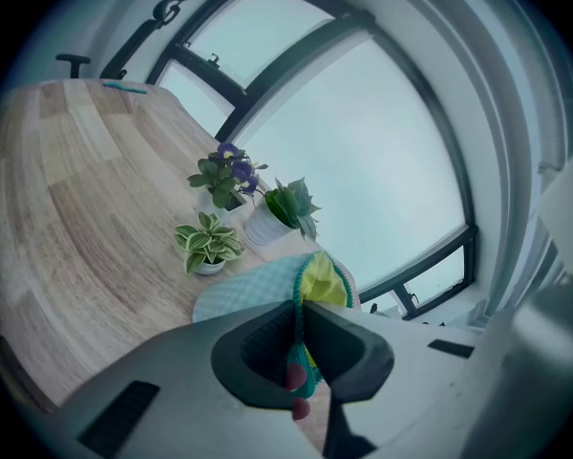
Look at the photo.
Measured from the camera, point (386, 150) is 69.3 centimetres away.
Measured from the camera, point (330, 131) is 71.6 centimetres away.
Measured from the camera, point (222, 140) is 74.2 centimetres away.
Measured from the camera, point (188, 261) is 15.2 centimetres away.
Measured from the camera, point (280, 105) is 69.0 centimetres away.
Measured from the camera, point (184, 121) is 39.5 centimetres away.
